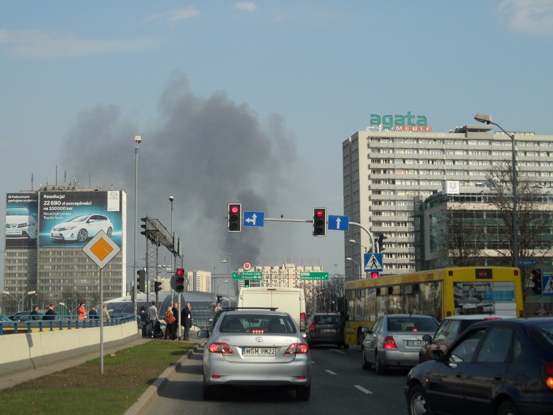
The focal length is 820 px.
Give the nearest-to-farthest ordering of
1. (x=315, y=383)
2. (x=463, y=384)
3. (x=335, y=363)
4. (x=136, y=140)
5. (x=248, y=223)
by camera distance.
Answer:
(x=463, y=384), (x=315, y=383), (x=335, y=363), (x=248, y=223), (x=136, y=140)

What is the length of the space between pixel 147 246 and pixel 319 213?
2403cm

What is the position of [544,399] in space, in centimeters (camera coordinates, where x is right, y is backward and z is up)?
(235, -714, -168)

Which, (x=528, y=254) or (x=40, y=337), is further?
(x=528, y=254)

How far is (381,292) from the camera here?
3039 cm

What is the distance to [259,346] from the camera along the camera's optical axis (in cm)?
1300

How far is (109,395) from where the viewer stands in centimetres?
1272

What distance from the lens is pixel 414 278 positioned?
88.6 feet

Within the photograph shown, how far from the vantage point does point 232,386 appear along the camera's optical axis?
46.0ft

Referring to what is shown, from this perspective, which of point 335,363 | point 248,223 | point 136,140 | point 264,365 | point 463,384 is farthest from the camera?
point 136,140

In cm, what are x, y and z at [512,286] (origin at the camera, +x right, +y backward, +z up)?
(708, -2448, -238)

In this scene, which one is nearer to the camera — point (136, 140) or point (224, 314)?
point (224, 314)

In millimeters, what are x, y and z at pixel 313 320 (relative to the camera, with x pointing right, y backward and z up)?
(1671, -36531, -5057)

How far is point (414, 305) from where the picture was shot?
2670 centimetres

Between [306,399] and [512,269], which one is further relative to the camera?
[512,269]

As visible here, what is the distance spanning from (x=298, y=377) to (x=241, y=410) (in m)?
1.23

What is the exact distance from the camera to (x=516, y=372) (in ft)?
25.0

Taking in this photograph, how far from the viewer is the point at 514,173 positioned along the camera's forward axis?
124ft

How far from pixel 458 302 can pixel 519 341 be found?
54.2 feet

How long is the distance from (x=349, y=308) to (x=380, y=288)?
4.91 m

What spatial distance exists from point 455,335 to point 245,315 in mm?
4255

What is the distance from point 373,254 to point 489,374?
27780 mm

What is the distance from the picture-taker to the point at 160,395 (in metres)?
14.1
